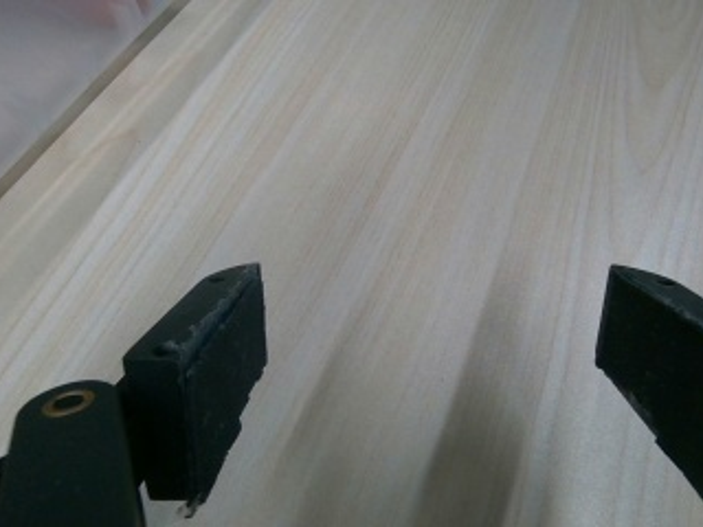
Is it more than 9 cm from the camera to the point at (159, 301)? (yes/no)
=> yes
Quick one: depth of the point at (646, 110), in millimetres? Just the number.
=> 170
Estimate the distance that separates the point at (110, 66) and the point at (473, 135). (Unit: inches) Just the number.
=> 5.2
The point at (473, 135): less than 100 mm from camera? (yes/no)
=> no
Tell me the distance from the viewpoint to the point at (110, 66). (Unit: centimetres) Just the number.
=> 17.6
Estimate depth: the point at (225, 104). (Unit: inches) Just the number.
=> 6.8
